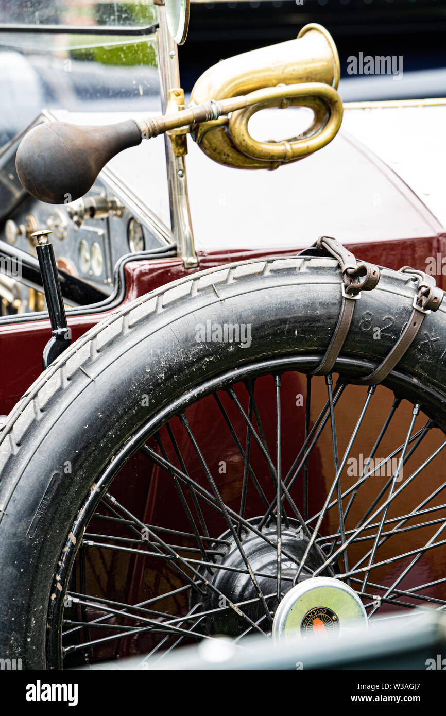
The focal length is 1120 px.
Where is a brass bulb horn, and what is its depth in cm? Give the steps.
Position in the image: (210, 122)
Opposite edges: (18, 174), (337, 82)
Size in the image = sqrt((337 - 18)^2 + (174 - 82)^2) = 332 px
Physical size ≈ 39.3 cm
Depth = focal length * physical size / size in the image = 1120 * 39.3 / 332 = 132.6 cm
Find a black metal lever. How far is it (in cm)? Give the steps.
Position in the image: (51, 299)
Opposite edges: (43, 229), (58, 355)
Size in the image = sqrt((58 - 43)^2 + (355 - 229)^2) = 127 px
Physical size ≈ 14.5 cm
Depth = focal length * physical size / size in the image = 1120 * 14.5 / 127 = 127.9 cm
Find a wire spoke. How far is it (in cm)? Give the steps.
Position in the image: (225, 512)
Opposite edges: (182, 414), (271, 620)
Size in the image = sqrt((271 - 182)^2 + (620 - 414)^2) = 224 px
Physical size ≈ 25.6 cm
Depth = focal length * physical size / size in the image = 1120 * 25.6 / 224 = 128.0 cm
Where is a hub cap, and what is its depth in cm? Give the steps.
Position in the image: (319, 610)
Opposite edges: (274, 616), (361, 603)
Size in the image = sqrt((361 - 274)^2 + (616 - 603)^2) = 88 px
Physical size ≈ 9.7 cm
Depth = focal length * physical size / size in the image = 1120 * 9.7 / 88 = 123.5 cm
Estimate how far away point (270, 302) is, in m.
1.231
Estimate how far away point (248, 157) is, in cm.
137.6
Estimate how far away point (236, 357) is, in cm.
122.6
